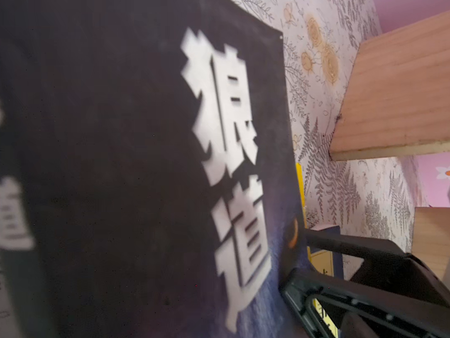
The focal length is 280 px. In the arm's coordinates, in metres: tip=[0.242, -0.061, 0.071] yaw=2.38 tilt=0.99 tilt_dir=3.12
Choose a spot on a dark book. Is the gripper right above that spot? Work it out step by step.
Dark book: at (116, 76)
Where the gripper would land: (212, 320)
Gap right in the image ≈ -0.046 m
Gap up in the image ≈ 0.068 m
Image right, in the arm's axes = (cos(yaw), sin(yaw)) = (cos(2.38), sin(2.38)) = (-0.724, 0.690)
Image up, in the arm's axes = (-sin(yaw), cos(yaw)) = (-0.690, -0.724)
Move = gap right × image right + gap up × image up = -0.046 × (-0.724, 0.690) + 0.068 × (-0.690, -0.724) = (-0.014, -0.081) m
New position = tip + move = (0.242, -0.061) + (-0.014, -0.081) = (0.228, -0.142) m
Distance to move = √((-0.014)² + (-0.081)²) = 0.082 m
Lined up (within 0.02 m)? 0.082 ≥ 0.02, so no
